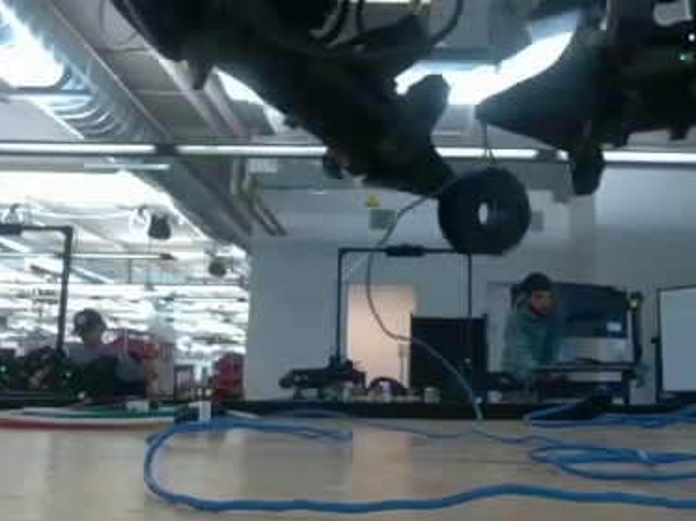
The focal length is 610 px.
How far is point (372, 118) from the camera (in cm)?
42.9
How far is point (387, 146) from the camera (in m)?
0.376
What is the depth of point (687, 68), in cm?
39.9
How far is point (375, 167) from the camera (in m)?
0.477
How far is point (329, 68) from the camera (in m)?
0.414
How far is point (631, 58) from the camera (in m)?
0.357
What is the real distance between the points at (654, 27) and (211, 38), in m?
0.269
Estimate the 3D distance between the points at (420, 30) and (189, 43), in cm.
15.9
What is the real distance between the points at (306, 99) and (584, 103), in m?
0.185
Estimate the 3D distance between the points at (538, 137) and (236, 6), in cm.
22.0
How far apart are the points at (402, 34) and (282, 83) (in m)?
0.094
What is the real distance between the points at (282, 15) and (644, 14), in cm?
22.7
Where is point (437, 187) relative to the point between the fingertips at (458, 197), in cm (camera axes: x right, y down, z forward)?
-1.8, -0.3, -2.0
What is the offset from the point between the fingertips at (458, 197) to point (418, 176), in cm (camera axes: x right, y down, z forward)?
-3.2, -0.8, -3.2
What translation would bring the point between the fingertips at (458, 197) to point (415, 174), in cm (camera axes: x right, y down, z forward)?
-3.5, -0.9, -3.5
